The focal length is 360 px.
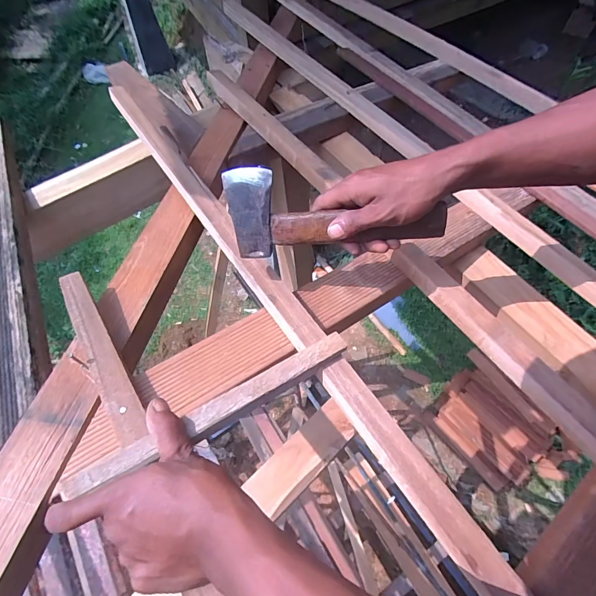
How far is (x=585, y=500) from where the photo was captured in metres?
0.37

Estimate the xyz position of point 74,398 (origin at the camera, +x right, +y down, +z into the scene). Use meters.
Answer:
(-0.236, 0.106, 0.383)

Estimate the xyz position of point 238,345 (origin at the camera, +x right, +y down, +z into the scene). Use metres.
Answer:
(-0.070, 0.056, 0.430)

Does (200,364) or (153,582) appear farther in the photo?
(200,364)

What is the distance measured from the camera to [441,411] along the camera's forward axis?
2.61 m

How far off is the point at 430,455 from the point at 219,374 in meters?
2.65

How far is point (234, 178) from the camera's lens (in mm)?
382

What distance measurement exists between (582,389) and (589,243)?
244 mm

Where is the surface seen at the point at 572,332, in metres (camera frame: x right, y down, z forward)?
(0.415, 0.053, 0.548)

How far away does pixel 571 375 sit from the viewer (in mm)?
520

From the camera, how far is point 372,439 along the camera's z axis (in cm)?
35.9

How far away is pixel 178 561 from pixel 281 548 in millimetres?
90

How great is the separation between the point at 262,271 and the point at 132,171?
1.751 ft

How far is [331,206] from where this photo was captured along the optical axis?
389mm

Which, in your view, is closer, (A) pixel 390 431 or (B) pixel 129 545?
(B) pixel 129 545

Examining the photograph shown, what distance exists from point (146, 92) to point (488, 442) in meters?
2.75

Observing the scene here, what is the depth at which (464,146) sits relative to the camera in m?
0.34

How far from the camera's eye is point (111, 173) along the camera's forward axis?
79.0cm

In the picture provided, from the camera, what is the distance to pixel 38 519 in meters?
0.32

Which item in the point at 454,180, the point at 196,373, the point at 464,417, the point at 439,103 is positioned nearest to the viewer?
the point at 454,180

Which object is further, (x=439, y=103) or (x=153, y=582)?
(x=439, y=103)

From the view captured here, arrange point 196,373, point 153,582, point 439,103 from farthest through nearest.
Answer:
point 439,103, point 196,373, point 153,582

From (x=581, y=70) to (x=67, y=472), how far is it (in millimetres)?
2835
